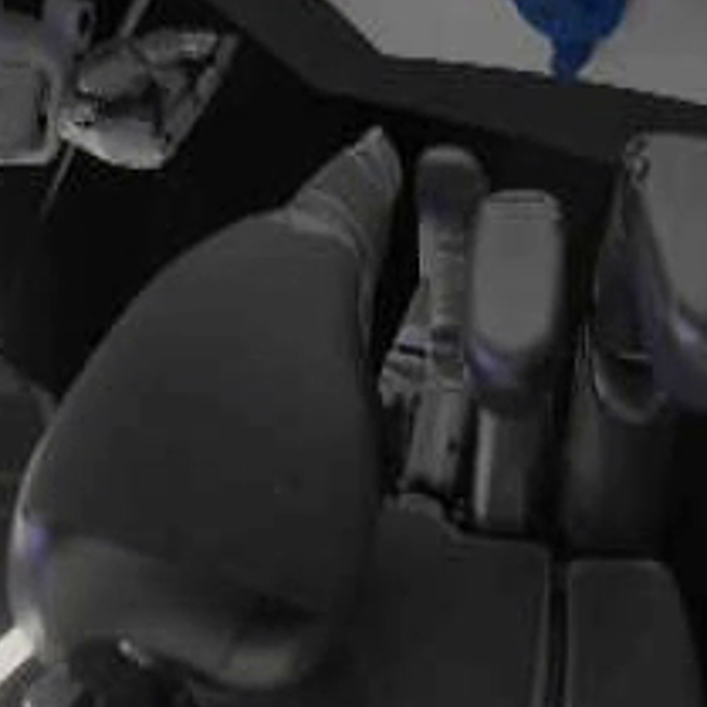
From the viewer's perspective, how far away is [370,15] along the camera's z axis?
1.029 ft

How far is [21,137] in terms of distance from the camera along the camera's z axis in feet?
0.975

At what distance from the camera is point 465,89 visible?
0.366 metres

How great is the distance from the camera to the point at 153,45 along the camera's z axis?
31.5 centimetres

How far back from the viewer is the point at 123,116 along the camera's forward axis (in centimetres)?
33.3

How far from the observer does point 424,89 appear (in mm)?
415

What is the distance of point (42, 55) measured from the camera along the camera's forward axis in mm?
282

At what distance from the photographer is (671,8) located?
0.473 feet

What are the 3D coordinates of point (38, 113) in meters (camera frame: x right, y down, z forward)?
(-0.265, -0.151, 0.303)

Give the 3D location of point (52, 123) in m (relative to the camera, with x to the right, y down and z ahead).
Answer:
(-0.251, -0.143, 0.306)

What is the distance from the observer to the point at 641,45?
0.579 ft
